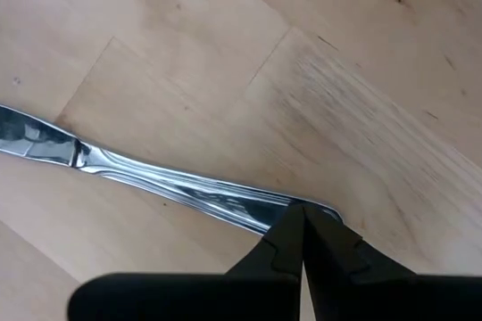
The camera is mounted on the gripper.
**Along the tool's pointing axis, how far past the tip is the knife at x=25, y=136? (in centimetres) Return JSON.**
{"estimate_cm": 1.5}

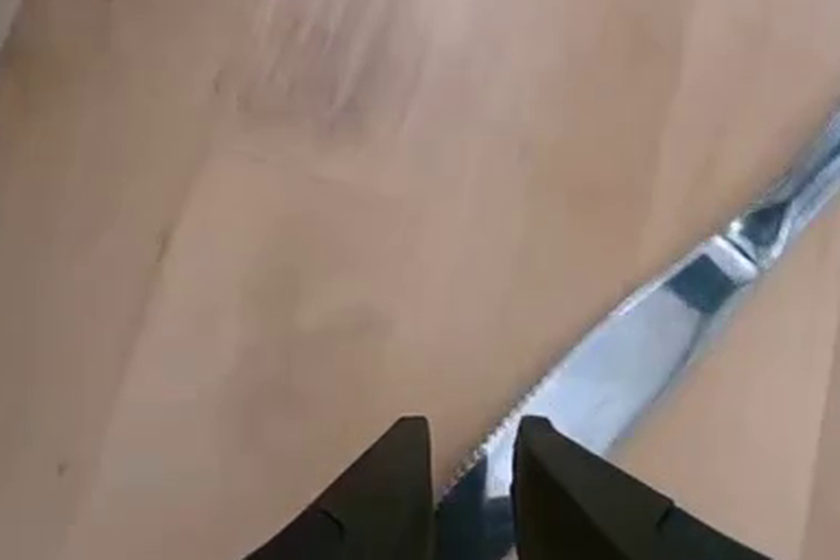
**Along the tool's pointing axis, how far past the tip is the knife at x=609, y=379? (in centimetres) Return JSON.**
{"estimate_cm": 3.3}

